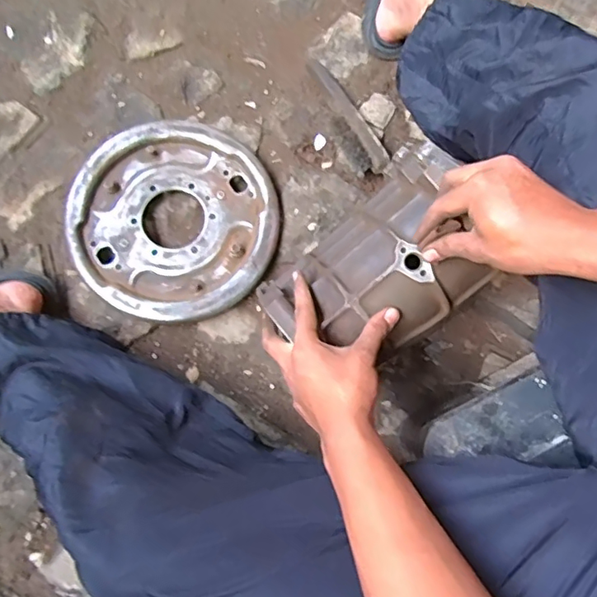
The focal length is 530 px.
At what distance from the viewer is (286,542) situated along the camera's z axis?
0.409 metres

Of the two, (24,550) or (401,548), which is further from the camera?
(24,550)

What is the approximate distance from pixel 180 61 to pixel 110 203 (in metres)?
0.277

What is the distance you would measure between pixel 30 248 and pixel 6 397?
0.906ft

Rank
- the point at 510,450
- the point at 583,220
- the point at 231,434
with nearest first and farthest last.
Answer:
the point at 583,220 < the point at 510,450 < the point at 231,434

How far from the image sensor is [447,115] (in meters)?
0.693

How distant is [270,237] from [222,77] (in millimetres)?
298

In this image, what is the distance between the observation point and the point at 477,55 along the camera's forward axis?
0.639 metres

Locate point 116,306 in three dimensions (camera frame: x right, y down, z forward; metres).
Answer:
(-0.253, 0.011, 0.736)

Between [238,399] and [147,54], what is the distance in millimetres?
577

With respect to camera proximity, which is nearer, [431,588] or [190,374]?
[431,588]

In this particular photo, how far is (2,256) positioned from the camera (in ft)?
2.573

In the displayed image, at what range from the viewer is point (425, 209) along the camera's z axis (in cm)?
52.3

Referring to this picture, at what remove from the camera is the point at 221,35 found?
2.894ft

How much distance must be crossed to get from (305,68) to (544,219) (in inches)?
23.01

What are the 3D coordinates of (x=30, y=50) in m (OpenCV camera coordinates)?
(-0.436, -0.404, 0.862)

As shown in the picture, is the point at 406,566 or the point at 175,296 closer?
the point at 406,566

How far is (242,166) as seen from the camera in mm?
793

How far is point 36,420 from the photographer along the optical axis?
543mm

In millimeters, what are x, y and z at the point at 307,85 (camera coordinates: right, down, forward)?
(14, -345, 857)

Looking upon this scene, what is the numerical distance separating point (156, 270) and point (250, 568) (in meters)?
0.467

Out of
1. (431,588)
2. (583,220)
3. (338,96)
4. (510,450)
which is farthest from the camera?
(338,96)

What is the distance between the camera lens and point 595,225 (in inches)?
15.34
